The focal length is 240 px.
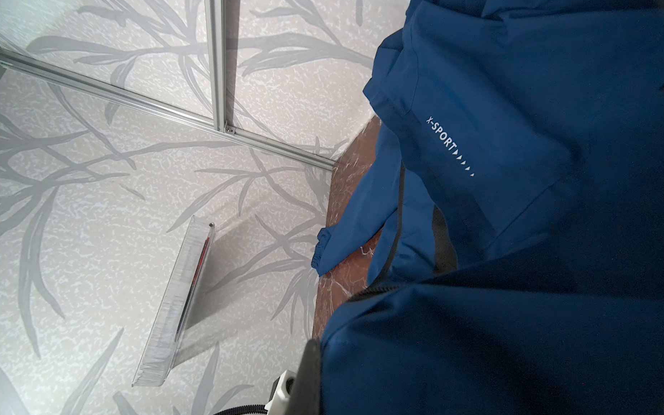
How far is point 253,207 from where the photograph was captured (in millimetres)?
777

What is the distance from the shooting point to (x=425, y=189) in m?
0.28

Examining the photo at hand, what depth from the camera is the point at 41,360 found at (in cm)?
50.4

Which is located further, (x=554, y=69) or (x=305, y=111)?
(x=305, y=111)

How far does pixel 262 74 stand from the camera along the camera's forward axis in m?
0.60

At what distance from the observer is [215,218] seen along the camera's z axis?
72.4 cm

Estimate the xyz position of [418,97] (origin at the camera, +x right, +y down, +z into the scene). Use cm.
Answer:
(9.9, -11.8, 28.9)

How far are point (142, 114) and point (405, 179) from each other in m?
0.82

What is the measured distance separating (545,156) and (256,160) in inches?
30.03

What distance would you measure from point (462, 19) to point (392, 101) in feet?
0.32

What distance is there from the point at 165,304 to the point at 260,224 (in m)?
0.33

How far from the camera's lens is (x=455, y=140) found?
255mm

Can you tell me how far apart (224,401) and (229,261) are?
1.114 ft

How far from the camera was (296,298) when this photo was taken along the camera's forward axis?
75.0cm

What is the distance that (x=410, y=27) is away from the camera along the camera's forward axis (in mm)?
307

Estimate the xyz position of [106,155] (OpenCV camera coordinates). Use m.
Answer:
(-0.635, -0.137, 0.656)

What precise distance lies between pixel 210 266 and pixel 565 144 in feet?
2.46

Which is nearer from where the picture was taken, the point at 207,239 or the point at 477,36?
the point at 477,36

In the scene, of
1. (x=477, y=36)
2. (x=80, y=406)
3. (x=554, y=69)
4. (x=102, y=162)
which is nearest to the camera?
(x=554, y=69)

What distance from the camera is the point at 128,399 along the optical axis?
1.784 ft

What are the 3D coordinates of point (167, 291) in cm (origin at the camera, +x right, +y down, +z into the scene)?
(-37.5, 17.9, 53.1)

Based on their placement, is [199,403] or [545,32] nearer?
[545,32]

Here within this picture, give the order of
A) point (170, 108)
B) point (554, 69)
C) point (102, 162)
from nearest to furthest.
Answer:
point (554, 69) < point (102, 162) < point (170, 108)
